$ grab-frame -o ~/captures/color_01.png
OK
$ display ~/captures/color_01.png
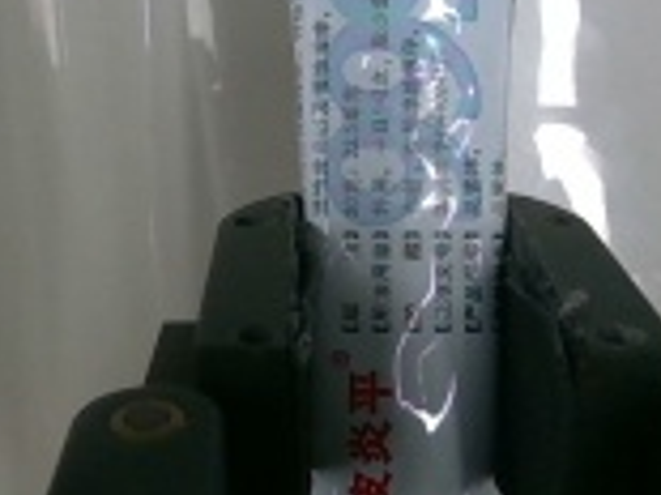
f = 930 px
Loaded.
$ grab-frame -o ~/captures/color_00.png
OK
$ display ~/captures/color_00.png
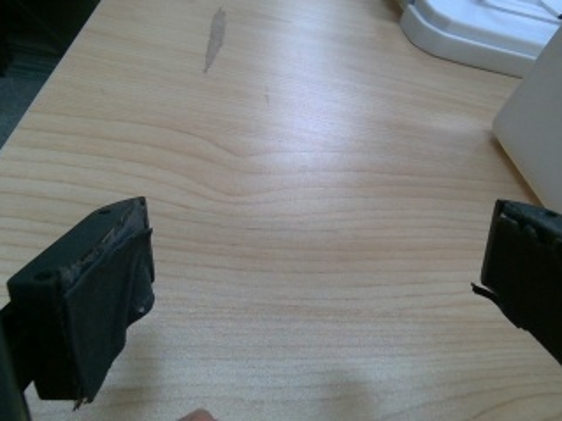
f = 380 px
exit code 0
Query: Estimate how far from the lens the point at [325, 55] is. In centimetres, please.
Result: 25.4 cm.
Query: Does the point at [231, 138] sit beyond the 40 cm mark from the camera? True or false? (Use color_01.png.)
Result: False.
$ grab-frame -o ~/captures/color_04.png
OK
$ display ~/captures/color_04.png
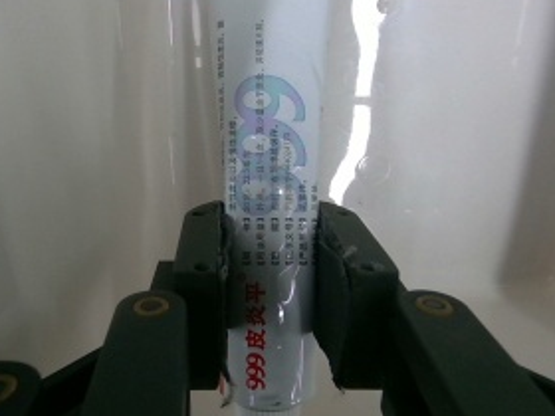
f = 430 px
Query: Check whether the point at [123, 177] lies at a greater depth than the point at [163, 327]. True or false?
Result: True.
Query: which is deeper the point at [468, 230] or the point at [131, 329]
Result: The point at [468, 230].
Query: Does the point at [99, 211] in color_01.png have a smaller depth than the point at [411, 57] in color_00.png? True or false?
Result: True.
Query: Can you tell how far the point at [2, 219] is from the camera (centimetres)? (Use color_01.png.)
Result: 20.0 cm.
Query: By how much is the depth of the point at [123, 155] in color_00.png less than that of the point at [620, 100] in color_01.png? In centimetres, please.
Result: 4.3 cm.
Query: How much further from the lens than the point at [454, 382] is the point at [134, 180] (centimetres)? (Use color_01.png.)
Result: 10.7 cm.
